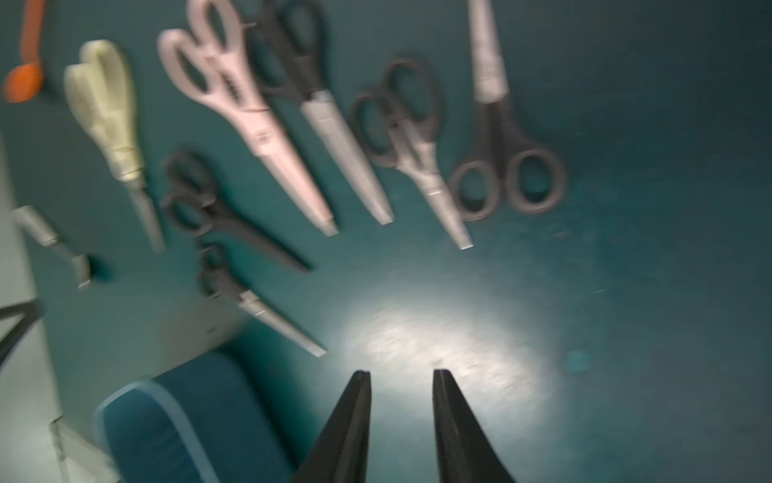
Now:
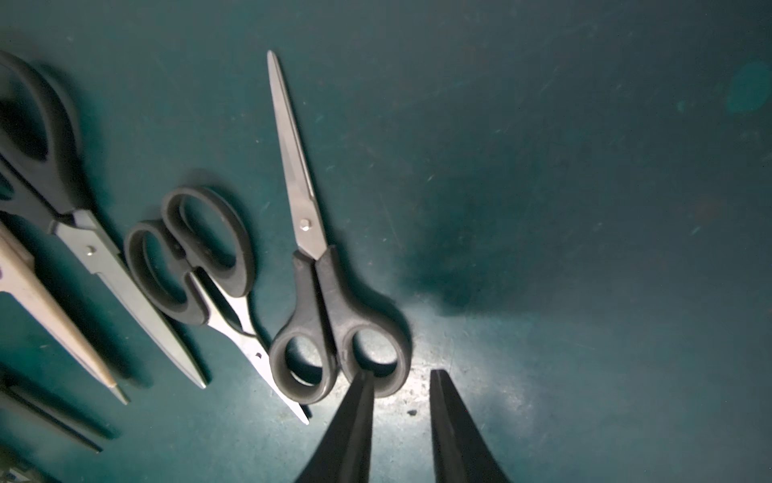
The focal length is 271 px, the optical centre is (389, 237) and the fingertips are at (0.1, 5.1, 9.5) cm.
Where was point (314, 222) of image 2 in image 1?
[497, 72]
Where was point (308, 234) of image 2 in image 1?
[492, 82]
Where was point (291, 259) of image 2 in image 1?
[477, 104]
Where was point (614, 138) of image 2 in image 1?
out of view
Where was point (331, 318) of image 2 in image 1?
[504, 148]
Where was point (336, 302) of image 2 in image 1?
[511, 133]
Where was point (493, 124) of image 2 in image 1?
out of view
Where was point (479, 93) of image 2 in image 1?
out of view
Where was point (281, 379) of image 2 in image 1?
[454, 203]
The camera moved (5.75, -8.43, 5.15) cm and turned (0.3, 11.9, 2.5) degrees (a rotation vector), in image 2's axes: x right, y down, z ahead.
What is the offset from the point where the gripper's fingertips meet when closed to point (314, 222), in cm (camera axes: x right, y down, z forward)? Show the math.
Same point in image 1: (497, 72)
Lens distortion: small, but non-square pixels can throw off triangulation
Depth ≈ 11.5 cm
Right of the camera = (x - centre x) × depth / focal length = (314 - 389) × 11.5 / 271 = -3.2 cm
Down from the camera = (y - centre y) × depth / focal length = (222 - 237) × 11.5 / 271 = -0.6 cm
From the fingertips = (right, down, depth) - fingertips = (-3.2, -0.6, 11.5) - (0.1, 5.1, 9.5) = (-3.3, -5.7, 2.0) cm
Is that point where the fingertips would close? no
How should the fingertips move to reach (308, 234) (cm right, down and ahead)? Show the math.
Same point in image 1: (492, 82)
Lens distortion: small, but non-square pixels can throw off triangulation
Depth ≈ 11.6 cm
Right of the camera = (x - centre x) × depth / focal length = (308 - 389) × 11.6 / 271 = -3.5 cm
Down from the camera = (y - centre y) × depth / focal length = (234 - 237) × 11.6 / 271 = -0.1 cm
From the fingertips = (right, down, depth) - fingertips = (-3.5, -0.1, 11.6) - (0.1, 5.1, 9.5) = (-3.6, -5.2, 2.1) cm
Is that point where the fingertips would close? no
